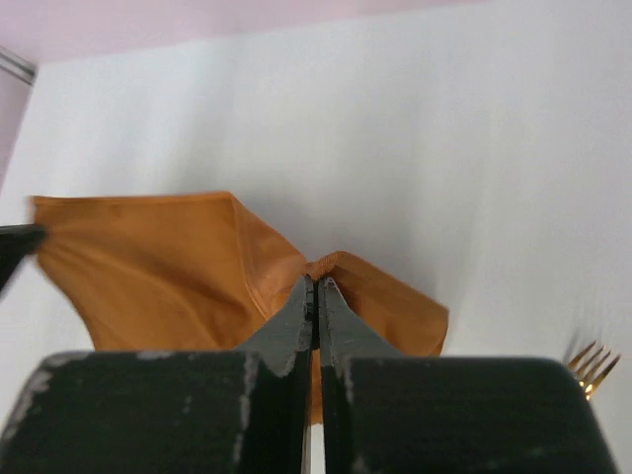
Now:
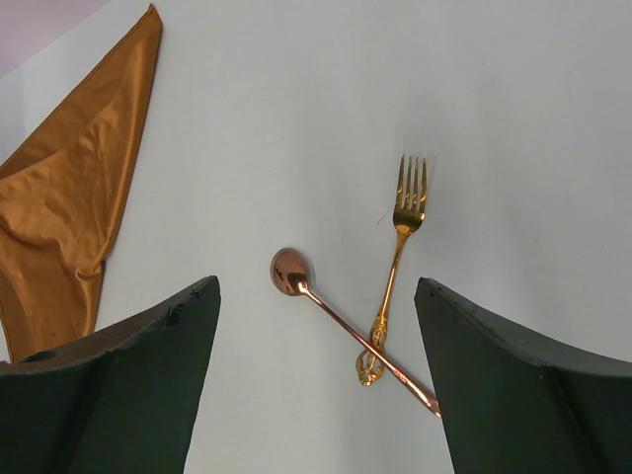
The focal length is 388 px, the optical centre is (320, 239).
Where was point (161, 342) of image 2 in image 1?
on the gripper
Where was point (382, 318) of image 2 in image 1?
out of view
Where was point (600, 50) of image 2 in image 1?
out of view
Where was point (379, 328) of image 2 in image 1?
out of view
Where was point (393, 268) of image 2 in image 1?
hidden
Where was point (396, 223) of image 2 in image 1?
hidden
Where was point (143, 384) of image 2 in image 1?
on the gripper
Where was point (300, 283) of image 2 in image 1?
hidden
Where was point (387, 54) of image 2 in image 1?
[589, 219]
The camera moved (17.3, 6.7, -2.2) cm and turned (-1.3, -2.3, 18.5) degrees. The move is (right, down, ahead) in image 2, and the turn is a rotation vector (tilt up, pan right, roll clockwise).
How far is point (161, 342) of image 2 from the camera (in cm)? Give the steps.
Same point in image 1: it moves with the camera, so can't triangulate
Depth by eye ≈ 9.5 cm
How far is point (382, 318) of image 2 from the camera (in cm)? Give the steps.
Same point in image 1: out of view, so can't triangulate
Depth by eye ≈ 33.9 cm
